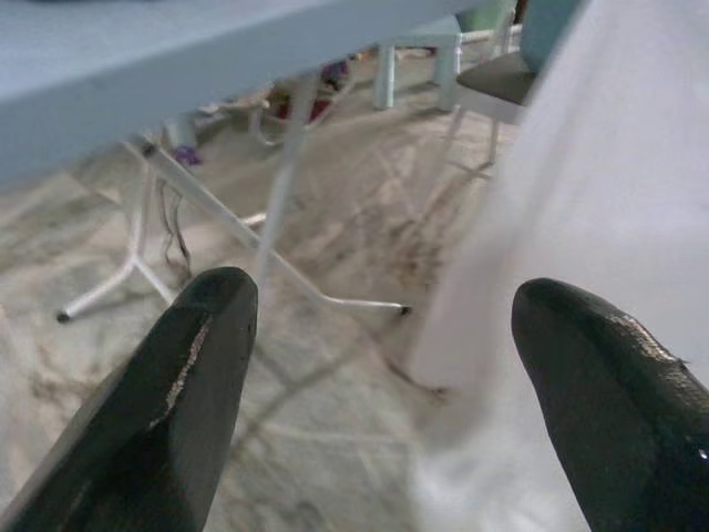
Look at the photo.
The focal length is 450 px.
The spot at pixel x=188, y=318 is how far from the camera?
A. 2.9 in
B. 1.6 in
A
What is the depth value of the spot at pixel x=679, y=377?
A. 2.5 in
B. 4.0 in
A
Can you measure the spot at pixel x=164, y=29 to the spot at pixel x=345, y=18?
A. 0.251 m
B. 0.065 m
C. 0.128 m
C
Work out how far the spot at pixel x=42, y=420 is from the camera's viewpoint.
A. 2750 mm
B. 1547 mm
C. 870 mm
C
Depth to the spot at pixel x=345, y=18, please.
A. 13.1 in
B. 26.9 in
A
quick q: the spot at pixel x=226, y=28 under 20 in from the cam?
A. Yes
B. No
A
